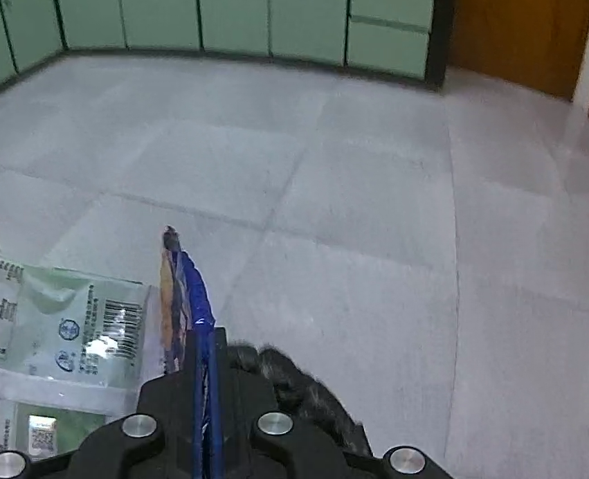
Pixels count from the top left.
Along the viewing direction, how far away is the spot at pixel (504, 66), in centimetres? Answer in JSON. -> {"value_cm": 216.5}
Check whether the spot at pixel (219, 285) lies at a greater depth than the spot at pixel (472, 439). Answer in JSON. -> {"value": true}
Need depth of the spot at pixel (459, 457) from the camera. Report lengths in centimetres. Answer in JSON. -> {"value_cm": 66.5}
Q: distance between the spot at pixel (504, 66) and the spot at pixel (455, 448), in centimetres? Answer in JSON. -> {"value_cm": 224.4}
